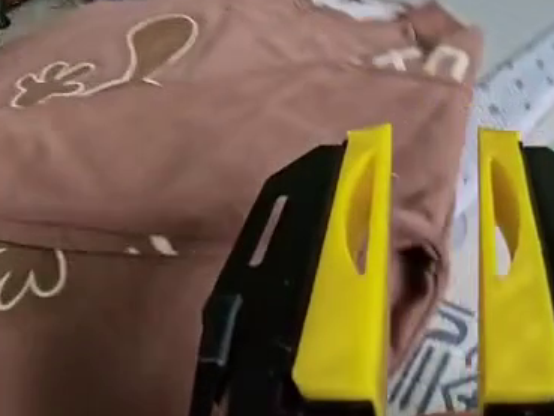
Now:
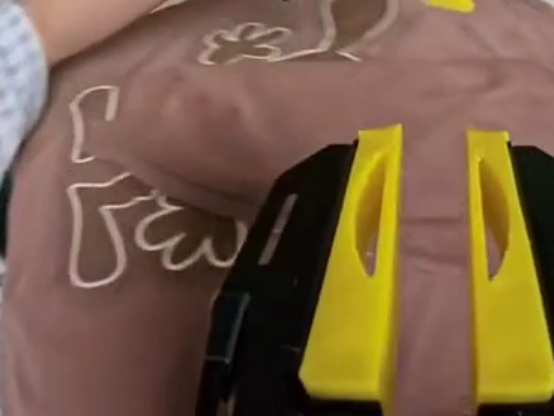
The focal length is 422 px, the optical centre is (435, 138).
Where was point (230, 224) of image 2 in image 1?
[51, 255]
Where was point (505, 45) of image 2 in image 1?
[299, 52]
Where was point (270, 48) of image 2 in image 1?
[77, 84]
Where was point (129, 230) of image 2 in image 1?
out of view
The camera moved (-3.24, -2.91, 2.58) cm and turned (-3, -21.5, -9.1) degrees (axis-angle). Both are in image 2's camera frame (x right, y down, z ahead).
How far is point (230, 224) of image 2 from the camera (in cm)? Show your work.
Same point in image 1: (51, 255)
Lens distortion: too large to triangulate
Depth by eye ≈ 26.6 cm
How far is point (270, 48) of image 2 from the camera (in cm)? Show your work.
Same point in image 1: (77, 84)
Lens distortion: too large to triangulate
Depth by eye ≈ 43.0 cm
